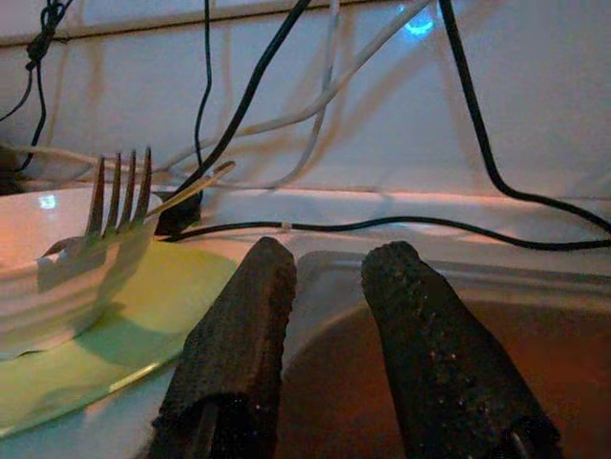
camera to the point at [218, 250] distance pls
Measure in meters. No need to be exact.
0.34
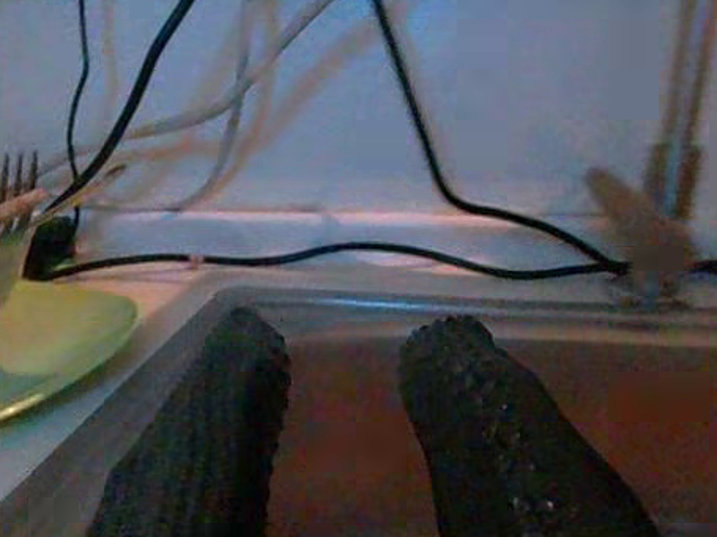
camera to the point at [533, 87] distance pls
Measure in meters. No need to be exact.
0.40
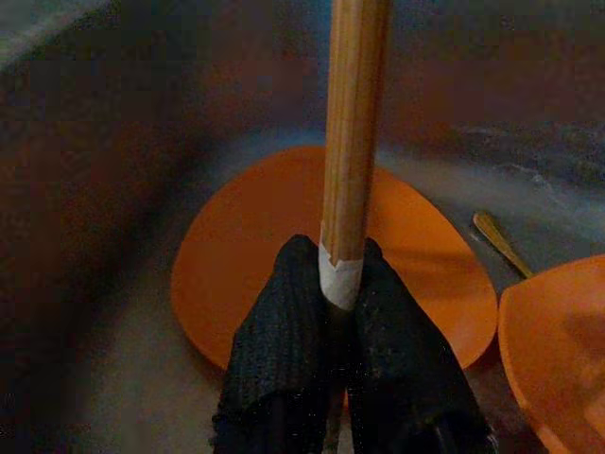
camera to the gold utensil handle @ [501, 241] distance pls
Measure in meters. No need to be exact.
0.31
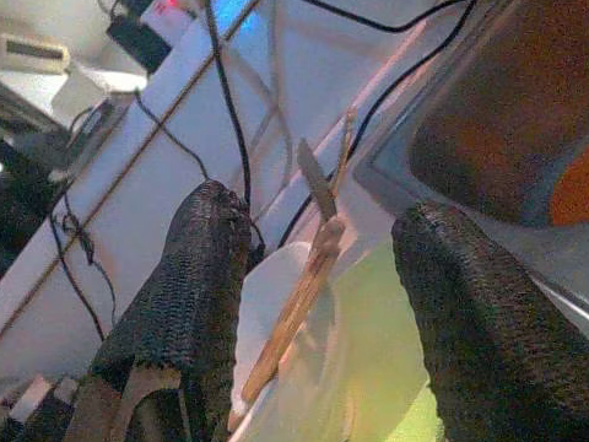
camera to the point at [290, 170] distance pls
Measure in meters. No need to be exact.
0.59
